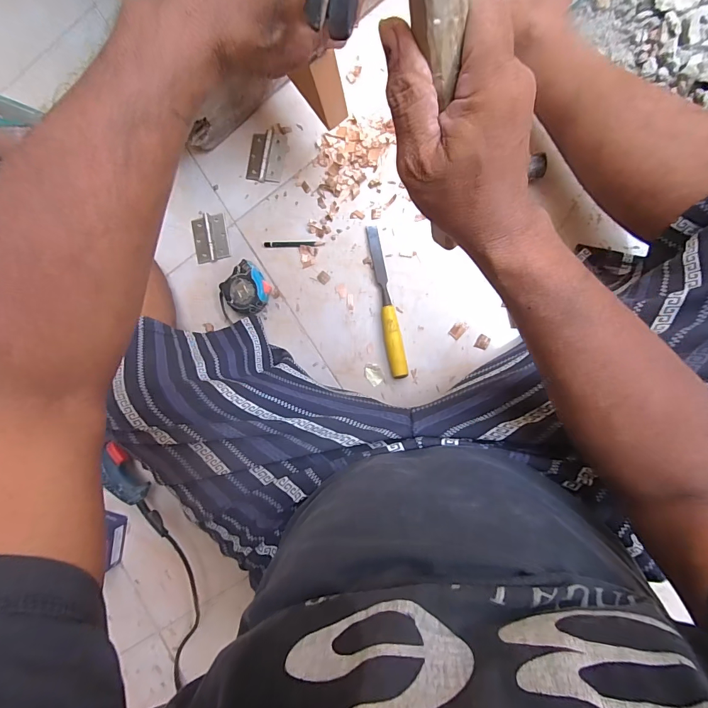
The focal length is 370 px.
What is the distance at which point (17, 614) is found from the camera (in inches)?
6.18

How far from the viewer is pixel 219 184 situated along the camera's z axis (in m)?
0.623

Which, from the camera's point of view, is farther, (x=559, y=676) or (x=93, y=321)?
(x=93, y=321)

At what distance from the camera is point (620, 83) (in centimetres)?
40.6

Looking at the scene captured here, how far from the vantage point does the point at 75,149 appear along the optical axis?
196mm

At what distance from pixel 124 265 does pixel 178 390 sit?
264mm

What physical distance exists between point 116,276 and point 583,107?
49.3cm

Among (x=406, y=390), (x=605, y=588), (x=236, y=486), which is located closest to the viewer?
(x=605, y=588)

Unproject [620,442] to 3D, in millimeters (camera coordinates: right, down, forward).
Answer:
(184, 61, 257)

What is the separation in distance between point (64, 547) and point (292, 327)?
443mm

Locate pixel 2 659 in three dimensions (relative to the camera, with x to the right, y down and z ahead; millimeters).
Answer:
(-139, 121, 148)

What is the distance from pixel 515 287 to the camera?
249mm

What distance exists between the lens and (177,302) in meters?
0.632

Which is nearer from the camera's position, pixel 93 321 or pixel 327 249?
pixel 93 321

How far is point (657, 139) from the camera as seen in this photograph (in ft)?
1.218

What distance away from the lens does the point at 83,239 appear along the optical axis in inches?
7.97

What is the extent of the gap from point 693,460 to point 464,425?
0.192m

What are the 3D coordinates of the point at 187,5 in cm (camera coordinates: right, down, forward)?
(-9.4, -19.6, 21.0)

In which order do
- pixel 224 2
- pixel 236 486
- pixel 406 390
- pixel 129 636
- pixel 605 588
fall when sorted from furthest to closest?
pixel 129 636 > pixel 406 390 > pixel 236 486 > pixel 605 588 > pixel 224 2

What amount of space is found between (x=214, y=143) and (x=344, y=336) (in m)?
0.384

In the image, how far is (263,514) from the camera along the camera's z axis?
0.426m

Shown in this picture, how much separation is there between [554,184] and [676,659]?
20.95 inches

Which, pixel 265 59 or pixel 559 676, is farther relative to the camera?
pixel 265 59
